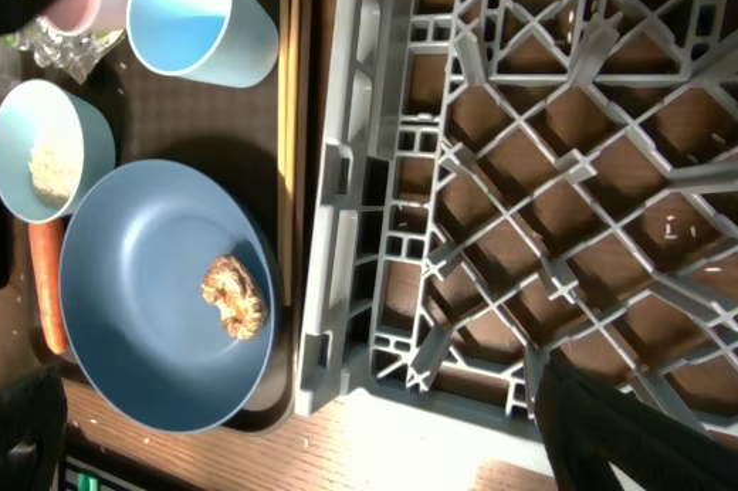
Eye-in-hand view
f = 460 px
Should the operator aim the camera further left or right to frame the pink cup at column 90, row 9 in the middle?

Left.

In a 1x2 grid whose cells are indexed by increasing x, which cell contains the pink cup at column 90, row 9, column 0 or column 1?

Column 0.

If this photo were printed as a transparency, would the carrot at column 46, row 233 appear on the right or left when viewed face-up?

Left.

